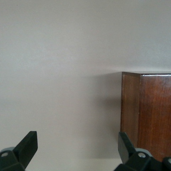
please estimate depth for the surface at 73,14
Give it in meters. 0.567 m, roughly.
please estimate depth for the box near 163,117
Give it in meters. 0.398 m, roughly.
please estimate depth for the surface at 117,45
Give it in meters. 0.579 m, roughly.
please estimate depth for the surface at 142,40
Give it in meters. 0.575 m, roughly.
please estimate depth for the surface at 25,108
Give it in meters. 0.619 m, roughly.
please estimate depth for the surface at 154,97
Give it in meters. 0.390 m, roughly.
